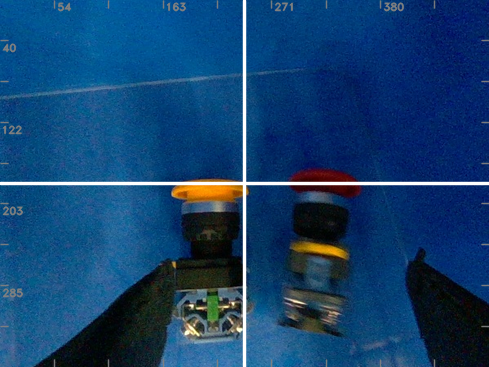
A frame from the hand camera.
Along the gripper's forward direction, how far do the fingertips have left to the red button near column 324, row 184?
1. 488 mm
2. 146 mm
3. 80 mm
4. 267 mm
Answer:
3
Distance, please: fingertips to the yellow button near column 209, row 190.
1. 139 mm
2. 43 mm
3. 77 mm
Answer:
3
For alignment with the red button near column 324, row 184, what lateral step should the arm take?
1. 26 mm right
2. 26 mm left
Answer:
1
